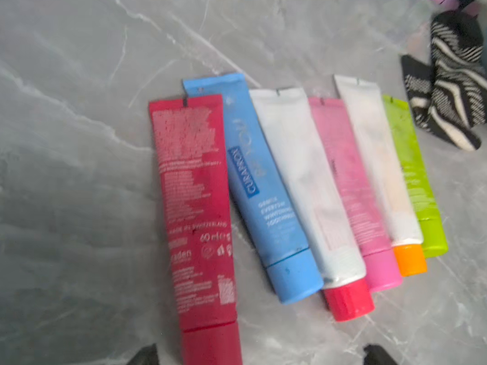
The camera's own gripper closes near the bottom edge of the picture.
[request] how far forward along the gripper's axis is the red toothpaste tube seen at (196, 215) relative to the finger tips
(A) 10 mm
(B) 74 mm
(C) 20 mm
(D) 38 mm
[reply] B
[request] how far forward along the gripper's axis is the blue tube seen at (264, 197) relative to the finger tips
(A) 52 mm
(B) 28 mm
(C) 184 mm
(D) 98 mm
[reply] D
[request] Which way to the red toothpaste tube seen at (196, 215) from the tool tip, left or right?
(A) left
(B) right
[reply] A
